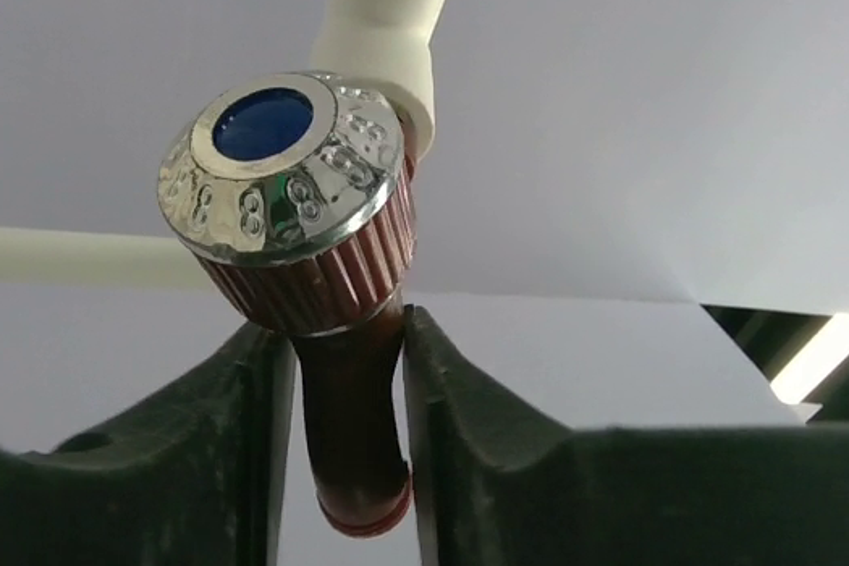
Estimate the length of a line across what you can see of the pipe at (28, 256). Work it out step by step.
Actual size ≈ 2.3 cm
Opposite edges: (27, 281), (30, 229)
Apparent size = √((30 − 27)² + (281 − 229)²) = 52 px
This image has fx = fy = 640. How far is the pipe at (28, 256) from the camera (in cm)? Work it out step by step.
Depth = focal length × actual size / apparent size = 640 × 2.3 / 52 = 28.3 cm
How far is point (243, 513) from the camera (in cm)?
8.5
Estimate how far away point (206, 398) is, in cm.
8.9
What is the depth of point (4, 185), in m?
0.582
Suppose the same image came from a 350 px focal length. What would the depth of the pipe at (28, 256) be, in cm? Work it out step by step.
Depth = focal length × actual size / apparent size = 350 × 2.3 / 52 = 15.5 cm
